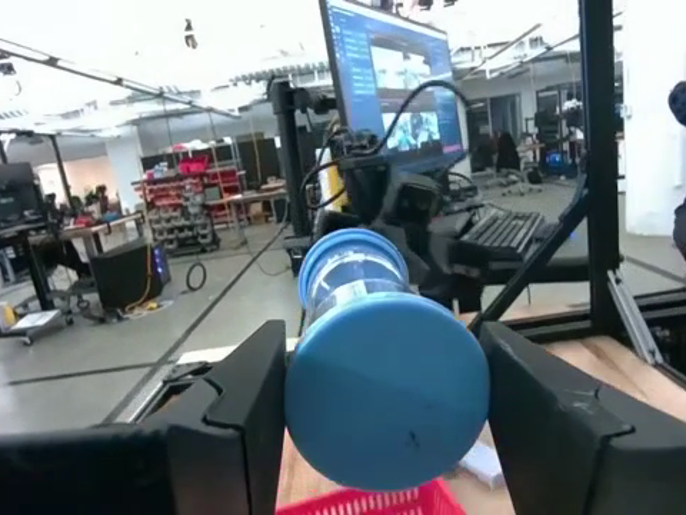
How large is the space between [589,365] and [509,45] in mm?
4857

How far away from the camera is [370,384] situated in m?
0.092

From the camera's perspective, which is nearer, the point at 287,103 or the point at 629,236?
the point at 287,103

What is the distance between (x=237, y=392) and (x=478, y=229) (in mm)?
1147

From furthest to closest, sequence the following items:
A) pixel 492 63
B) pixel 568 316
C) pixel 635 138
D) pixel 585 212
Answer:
pixel 492 63 → pixel 635 138 → pixel 568 316 → pixel 585 212

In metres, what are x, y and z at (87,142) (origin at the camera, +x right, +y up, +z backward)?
(-2.747, 1.240, -5.040)

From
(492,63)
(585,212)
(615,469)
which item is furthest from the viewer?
(492,63)

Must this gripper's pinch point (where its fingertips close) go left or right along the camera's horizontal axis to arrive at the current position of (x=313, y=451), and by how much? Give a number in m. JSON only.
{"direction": "left", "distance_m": 0.019}

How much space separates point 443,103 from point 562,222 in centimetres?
85.6

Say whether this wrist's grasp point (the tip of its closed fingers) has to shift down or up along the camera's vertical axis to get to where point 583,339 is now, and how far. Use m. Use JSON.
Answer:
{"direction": "down", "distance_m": 0.111}

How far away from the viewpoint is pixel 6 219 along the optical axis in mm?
3622

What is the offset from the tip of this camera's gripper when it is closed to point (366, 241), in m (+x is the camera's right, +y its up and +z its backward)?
(-0.005, 0.026, -0.051)

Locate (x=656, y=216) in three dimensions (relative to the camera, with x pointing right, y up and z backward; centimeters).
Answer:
(254.7, 33.1, -366.3)

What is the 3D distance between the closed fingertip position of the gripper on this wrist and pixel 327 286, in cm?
3.0

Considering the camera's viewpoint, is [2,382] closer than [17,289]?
Yes

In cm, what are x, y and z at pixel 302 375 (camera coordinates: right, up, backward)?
(-0.8, -2.3, -9.1)

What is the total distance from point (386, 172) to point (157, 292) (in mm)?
4290

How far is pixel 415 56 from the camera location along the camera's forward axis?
4.268 feet

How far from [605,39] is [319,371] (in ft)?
2.463

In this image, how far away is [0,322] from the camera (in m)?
3.862

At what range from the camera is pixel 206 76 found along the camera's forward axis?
4.899 m

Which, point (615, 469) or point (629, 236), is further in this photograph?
point (629, 236)

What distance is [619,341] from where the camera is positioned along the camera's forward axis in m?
0.704

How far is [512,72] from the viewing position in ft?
15.651

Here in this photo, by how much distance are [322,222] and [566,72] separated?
17.506 feet

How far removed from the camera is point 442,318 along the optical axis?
0.301 ft

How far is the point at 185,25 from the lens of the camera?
4773 mm
